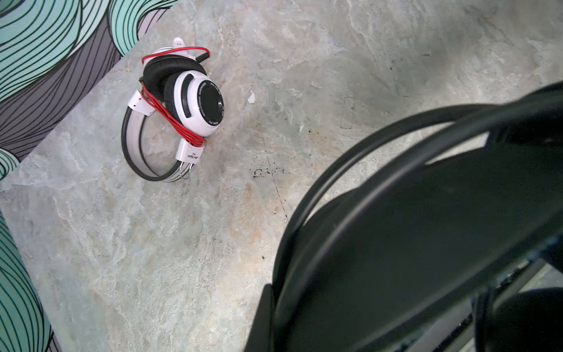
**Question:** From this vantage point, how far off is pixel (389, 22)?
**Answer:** 36 centimeters.

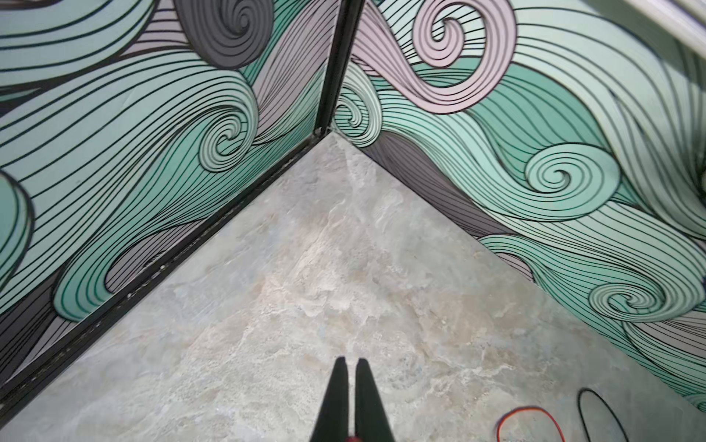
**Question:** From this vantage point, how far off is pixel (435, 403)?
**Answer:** 38 centimeters.

